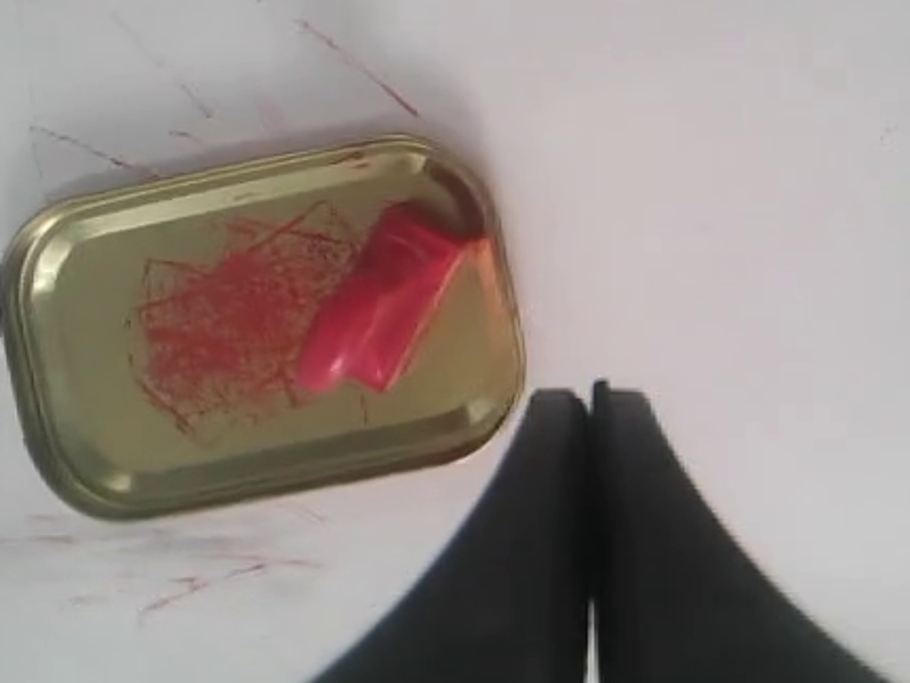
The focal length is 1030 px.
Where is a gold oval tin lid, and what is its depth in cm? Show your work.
Location: (163, 300)
Opposite edges: (13, 376), (507, 280)
Size in pixels = √((507 − 13)² + (376 − 280)²) = 503 px
Real size ≈ 13.7 cm
Depth = focal length × real size ÷ size in pixels = 1030 × 13.7 ÷ 503 = 28.1 cm
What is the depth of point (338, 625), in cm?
28.1
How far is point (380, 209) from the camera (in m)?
0.27
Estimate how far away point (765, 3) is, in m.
0.25
